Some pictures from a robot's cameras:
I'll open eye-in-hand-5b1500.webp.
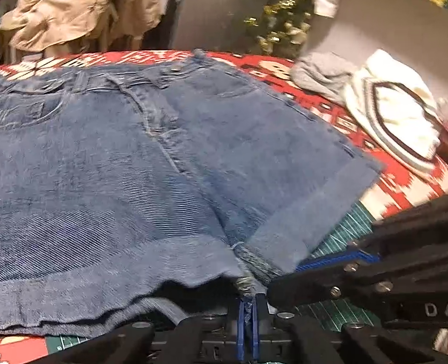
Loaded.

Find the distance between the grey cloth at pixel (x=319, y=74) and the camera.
0.498 m
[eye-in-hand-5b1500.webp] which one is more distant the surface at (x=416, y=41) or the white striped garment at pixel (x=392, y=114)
The surface at (x=416, y=41)
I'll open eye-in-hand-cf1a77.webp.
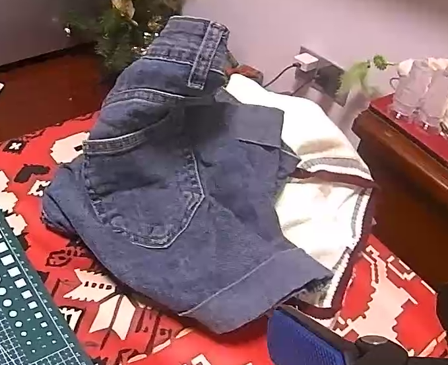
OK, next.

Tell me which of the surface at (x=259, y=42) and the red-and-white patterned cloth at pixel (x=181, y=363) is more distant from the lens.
The surface at (x=259, y=42)
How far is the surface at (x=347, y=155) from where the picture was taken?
0.454 m
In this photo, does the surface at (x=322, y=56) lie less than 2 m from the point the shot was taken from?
Yes
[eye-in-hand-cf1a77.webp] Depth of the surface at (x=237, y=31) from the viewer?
1.359 m
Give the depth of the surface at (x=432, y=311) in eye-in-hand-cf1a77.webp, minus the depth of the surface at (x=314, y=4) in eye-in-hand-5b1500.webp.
-0.801 m
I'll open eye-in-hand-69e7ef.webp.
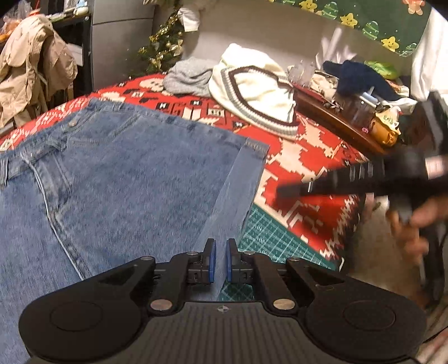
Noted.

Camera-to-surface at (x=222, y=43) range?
0.982 m
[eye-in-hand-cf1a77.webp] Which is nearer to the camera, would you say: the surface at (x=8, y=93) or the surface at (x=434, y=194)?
The surface at (x=434, y=194)
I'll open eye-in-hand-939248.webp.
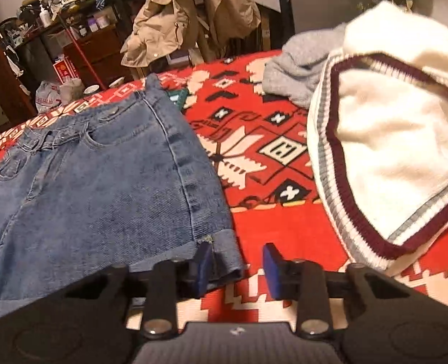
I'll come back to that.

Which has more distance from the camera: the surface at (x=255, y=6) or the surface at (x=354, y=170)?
The surface at (x=255, y=6)
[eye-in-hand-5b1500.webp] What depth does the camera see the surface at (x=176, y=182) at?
0.234 m
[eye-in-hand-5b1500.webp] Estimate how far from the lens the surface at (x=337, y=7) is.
1.216 m
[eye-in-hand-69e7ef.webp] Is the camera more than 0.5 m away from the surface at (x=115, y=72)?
Yes
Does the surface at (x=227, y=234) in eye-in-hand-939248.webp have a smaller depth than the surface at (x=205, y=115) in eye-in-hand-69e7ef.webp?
Yes
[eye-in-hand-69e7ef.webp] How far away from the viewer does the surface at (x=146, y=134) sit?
0.246 m
